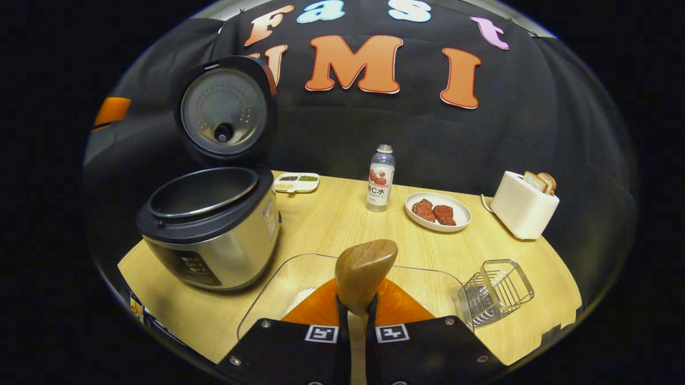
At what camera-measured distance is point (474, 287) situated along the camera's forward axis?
0.19 meters

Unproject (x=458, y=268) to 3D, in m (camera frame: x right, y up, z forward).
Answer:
(0.220, -0.167, 0.284)

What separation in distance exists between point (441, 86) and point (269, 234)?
2.370 ft

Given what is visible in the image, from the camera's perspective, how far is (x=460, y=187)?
0.66 m

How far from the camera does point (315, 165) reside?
772 mm

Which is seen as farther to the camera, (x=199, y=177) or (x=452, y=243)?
(x=452, y=243)

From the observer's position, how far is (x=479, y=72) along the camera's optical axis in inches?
16.52

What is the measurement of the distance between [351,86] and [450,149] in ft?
1.49

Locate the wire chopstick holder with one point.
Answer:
(496, 288)

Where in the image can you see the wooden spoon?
(365, 271)

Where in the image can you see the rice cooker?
(213, 236)

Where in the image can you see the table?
[331, 225]

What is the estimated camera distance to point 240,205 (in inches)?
8.10

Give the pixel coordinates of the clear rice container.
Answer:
[307,283]

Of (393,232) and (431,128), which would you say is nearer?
(393,232)

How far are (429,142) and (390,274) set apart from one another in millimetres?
548

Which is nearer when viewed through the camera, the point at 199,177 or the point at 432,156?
the point at 199,177

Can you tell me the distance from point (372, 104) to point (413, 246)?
54.6 cm

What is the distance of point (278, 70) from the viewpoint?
0.58 meters

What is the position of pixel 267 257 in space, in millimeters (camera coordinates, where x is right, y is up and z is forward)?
(-112, -109, 249)

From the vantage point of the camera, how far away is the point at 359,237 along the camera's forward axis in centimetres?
39.0

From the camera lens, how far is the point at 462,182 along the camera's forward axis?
648mm
